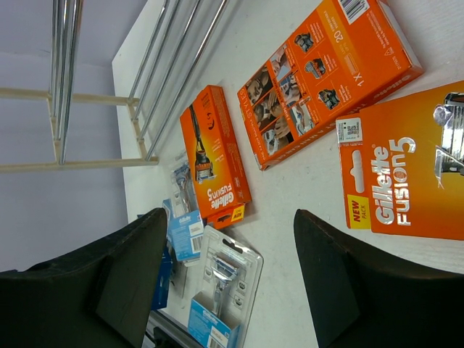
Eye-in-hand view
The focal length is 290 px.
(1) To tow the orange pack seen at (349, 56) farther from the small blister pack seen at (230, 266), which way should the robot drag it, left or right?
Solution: right
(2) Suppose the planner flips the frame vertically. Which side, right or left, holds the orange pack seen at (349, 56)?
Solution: right
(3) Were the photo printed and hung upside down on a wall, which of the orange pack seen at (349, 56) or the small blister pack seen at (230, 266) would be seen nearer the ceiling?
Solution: the small blister pack
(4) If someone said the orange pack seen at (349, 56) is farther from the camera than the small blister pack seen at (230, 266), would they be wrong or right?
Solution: wrong
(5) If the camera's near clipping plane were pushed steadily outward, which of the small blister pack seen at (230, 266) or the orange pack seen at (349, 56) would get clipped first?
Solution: the orange pack
